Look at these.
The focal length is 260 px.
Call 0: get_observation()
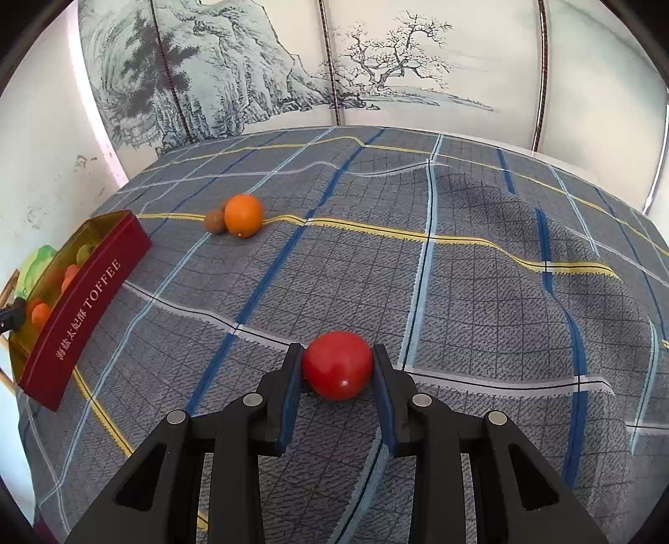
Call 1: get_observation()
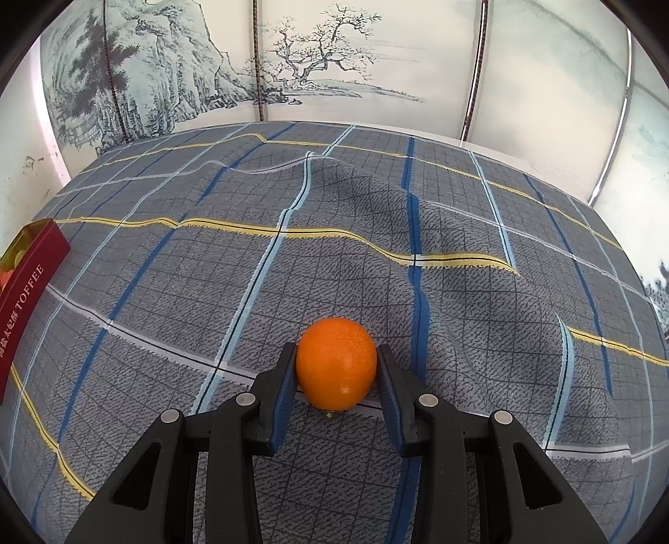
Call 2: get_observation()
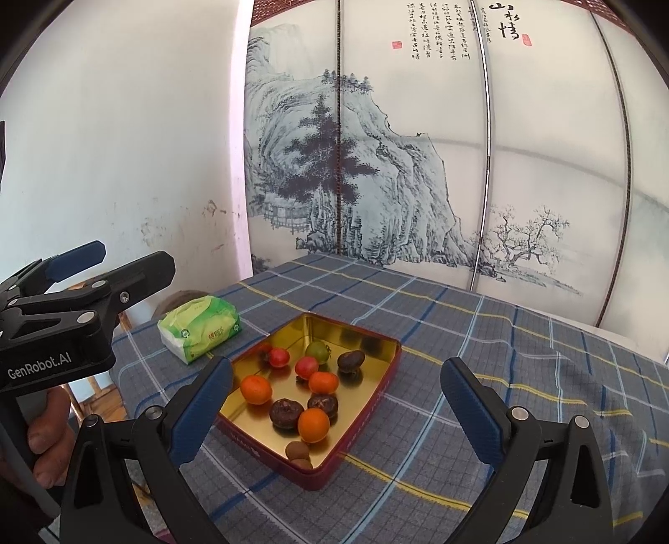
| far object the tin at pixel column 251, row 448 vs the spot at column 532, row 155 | the spot at column 532, row 155 |
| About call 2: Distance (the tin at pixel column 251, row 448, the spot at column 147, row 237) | 0.985 m |
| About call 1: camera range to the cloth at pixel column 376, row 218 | 0.193 m |
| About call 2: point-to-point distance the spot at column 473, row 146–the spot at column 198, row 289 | 1.253 m |
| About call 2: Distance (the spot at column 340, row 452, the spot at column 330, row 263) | 0.644 m |
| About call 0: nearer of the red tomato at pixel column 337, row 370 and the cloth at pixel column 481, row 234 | the red tomato |
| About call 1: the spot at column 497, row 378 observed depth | 0.116 m |
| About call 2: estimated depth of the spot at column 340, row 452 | 0.217 m |
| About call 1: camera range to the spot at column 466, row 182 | 0.268 m |
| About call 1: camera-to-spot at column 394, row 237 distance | 0.183 m |
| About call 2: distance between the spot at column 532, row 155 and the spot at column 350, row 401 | 0.789 m |
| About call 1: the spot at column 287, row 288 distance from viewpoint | 0.157 m |
